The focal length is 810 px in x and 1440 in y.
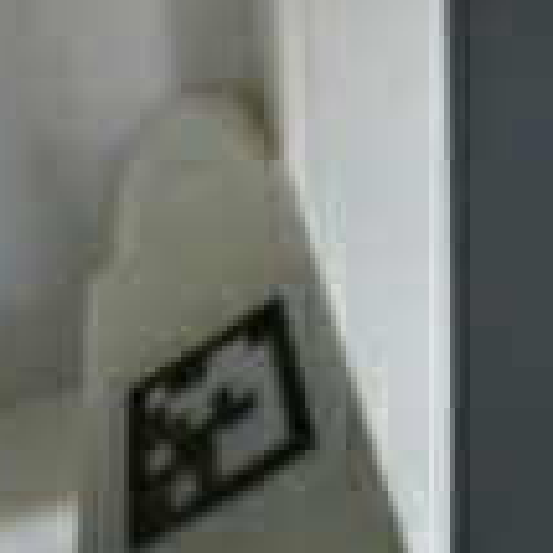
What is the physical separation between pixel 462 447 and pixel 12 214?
9.5cm

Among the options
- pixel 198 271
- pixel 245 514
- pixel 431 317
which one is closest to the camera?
pixel 245 514

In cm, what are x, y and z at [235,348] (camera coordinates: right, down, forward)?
(-0.5, 0.5, 9.7)

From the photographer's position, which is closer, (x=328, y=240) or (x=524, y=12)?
(x=328, y=240)

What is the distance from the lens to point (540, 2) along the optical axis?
15.7 cm

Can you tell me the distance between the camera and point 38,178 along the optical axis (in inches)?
5.66

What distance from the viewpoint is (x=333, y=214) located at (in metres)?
0.126

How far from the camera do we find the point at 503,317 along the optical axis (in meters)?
0.171

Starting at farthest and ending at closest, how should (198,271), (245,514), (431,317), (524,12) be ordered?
(524,12), (431,317), (198,271), (245,514)

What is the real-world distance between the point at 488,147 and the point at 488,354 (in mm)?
25

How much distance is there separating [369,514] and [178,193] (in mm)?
59

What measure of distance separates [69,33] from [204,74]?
0.079 feet

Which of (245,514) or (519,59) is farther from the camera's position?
(519,59)

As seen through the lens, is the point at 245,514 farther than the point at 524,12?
No

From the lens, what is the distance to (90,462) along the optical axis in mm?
94

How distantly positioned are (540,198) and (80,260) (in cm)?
9.0

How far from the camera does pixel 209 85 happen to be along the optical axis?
146 millimetres

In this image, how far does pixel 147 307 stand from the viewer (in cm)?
10.9

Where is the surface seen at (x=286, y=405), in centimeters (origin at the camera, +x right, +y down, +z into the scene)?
(0.1, 0.8, 8.8)

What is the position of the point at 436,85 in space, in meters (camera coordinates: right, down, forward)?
(0.024, -0.016, 0.124)

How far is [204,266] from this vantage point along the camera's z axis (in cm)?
11.0

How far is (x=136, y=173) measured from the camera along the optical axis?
0.142 metres
